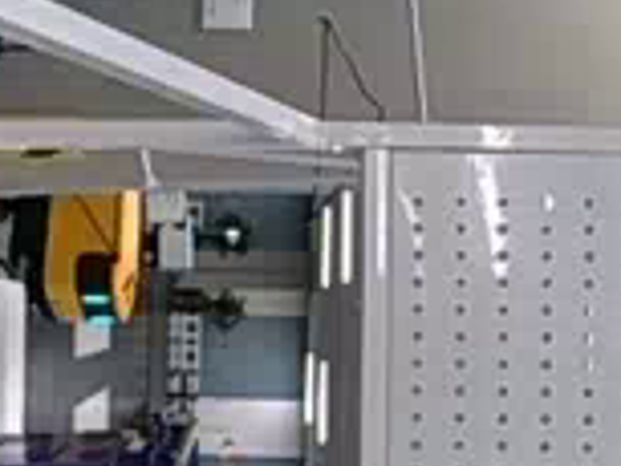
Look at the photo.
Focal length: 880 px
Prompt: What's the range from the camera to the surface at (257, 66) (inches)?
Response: 86

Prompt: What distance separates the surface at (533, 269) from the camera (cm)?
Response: 55

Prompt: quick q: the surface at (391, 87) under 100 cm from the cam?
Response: No.

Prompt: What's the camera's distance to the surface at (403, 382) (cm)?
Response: 53

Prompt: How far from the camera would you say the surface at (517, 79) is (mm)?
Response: 2218

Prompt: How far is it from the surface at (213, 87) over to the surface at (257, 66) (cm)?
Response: 177

